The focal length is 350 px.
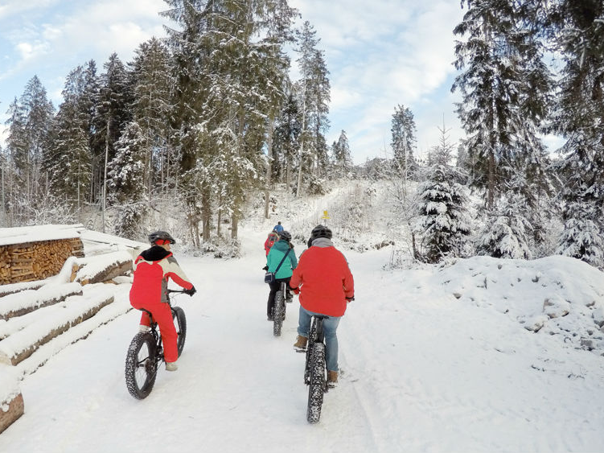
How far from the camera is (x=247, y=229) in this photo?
100 ft

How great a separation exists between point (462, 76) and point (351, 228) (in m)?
13.7

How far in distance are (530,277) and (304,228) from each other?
20.0 m

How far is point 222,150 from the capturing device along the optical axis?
18446 mm

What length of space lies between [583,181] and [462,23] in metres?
7.98

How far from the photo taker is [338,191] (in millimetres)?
40954

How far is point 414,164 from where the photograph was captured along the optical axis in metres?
17.0

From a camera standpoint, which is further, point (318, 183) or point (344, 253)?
point (318, 183)

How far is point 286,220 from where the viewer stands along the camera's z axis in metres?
32.4

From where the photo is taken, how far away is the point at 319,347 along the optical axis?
398 cm

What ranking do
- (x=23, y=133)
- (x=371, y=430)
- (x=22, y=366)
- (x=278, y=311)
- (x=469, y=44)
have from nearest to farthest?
(x=371, y=430) < (x=22, y=366) < (x=278, y=311) < (x=469, y=44) < (x=23, y=133)

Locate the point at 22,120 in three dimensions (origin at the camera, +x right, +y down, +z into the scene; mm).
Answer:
(-36074, -13719, 42323)

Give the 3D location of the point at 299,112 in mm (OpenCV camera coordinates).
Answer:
(-411, -12418, 38623)

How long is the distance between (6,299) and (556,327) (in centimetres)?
956

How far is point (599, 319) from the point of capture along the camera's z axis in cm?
632

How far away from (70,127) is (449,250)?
29.1 m

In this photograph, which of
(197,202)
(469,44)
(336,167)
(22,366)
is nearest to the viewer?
(22,366)

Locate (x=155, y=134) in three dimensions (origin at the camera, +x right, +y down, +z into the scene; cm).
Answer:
(-1037, -646, 2402)

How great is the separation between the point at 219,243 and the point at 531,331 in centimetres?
1634

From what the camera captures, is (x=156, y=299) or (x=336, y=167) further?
(x=336, y=167)

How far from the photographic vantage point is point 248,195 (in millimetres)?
20288

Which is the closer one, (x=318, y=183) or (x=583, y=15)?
(x=583, y=15)

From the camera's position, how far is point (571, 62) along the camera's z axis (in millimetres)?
5932
